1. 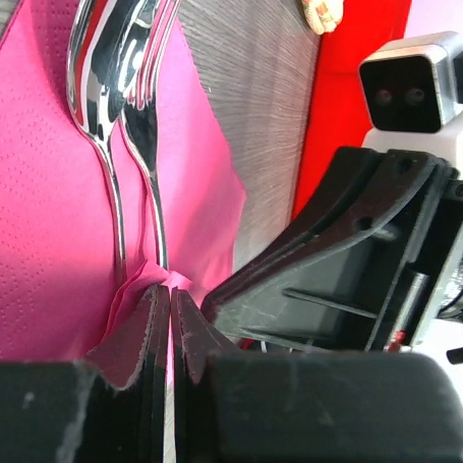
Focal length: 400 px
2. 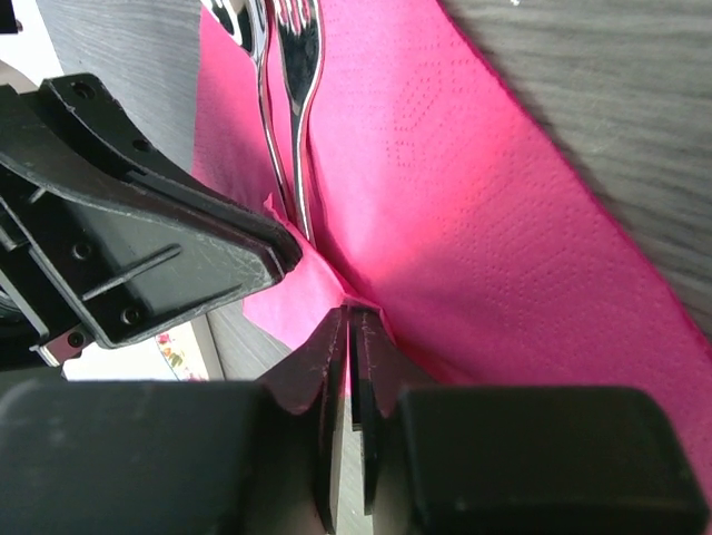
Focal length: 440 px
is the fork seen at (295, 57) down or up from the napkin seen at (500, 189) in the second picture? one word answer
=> Up
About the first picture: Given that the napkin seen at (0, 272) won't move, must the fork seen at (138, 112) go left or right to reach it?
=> Left
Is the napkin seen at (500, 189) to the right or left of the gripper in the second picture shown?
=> Right
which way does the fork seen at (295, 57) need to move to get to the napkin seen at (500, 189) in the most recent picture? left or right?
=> Right
